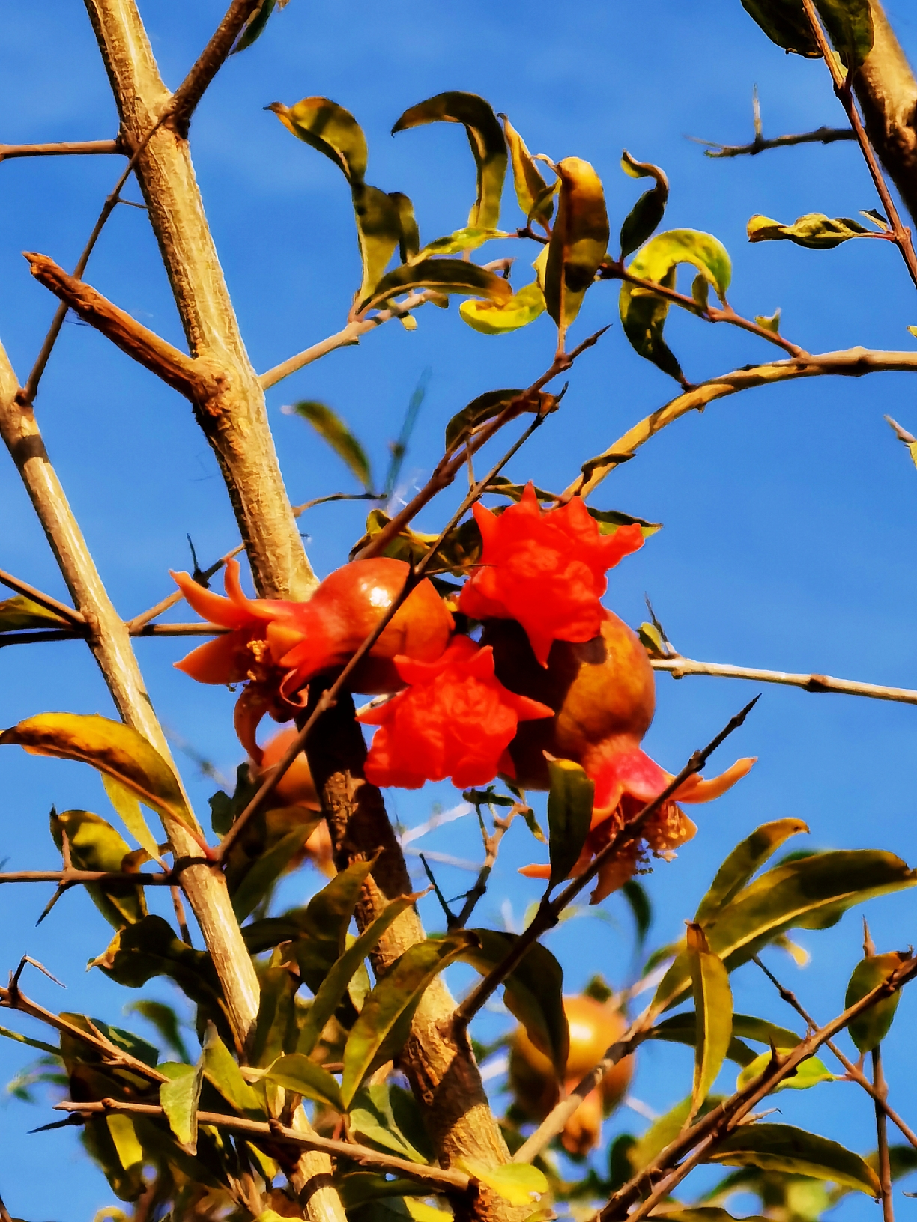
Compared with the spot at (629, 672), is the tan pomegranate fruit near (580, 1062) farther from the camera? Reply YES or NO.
YES
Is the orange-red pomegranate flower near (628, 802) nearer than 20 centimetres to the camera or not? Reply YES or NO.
NO
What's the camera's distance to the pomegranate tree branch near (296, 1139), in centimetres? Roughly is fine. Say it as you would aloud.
forty-two centimetres
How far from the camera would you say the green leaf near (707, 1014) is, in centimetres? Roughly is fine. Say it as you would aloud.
forty-two centimetres
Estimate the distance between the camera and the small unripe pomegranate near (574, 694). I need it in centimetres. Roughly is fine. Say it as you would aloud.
forty-eight centimetres
